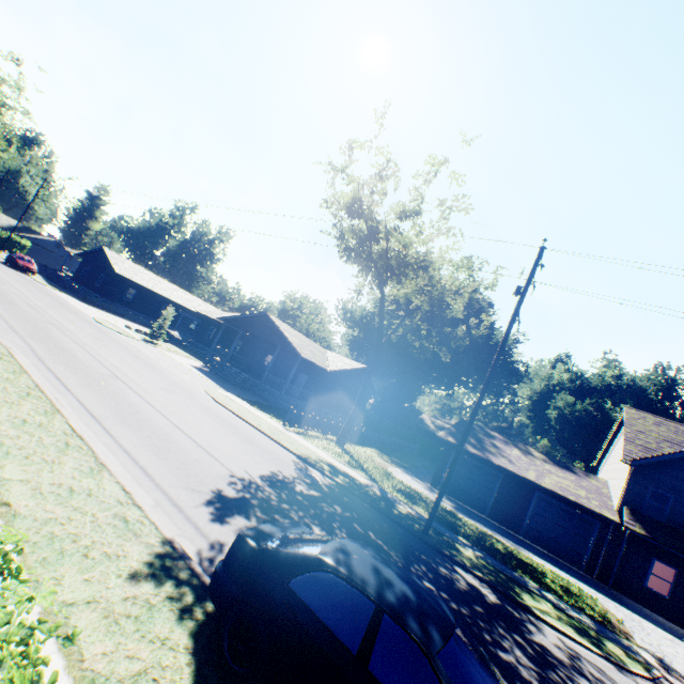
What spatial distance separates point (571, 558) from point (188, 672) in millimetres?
24189

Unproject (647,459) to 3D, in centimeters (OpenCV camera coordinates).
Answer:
(1761, 675, 1973)

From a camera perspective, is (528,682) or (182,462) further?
(182,462)

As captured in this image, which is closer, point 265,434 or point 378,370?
point 265,434

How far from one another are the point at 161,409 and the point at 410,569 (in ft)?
32.1

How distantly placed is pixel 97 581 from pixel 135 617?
2.24ft

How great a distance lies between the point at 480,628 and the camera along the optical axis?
25.3 ft

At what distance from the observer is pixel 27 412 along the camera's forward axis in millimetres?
7508

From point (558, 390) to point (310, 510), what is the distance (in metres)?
57.2

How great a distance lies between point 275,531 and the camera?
509 cm

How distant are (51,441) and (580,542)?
25881mm

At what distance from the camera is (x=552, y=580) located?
1452 centimetres

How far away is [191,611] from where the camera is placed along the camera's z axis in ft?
14.5

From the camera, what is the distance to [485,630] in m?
7.78

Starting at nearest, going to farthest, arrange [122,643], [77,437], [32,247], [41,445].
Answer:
[122,643]
[41,445]
[77,437]
[32,247]

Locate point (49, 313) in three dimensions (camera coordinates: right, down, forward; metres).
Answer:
(-17.73, -1.72, 20.75)

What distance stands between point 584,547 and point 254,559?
78.0 ft

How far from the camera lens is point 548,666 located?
751 centimetres

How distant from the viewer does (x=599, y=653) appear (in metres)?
9.26

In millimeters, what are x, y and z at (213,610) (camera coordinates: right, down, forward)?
(-1730, 3610, 4594)

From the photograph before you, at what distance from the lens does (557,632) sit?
31.5ft

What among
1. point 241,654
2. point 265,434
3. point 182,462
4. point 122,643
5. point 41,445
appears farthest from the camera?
point 265,434
